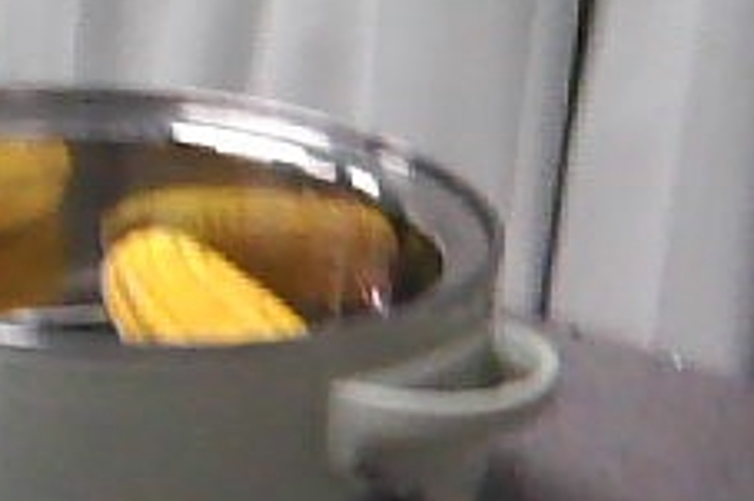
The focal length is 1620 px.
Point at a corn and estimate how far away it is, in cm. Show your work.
Pixel: (174, 293)
Opposite edges: (104, 285), (264, 285)
Span in the image = 264 - 104 = 160 px
Real span ≈ 5.4 cm
Depth = focal length × real span / span in the image = 1620 × 5.4 / 160 = 54.7 cm
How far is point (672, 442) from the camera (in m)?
0.69
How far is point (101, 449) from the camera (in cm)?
38.9
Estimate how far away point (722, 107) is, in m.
0.74
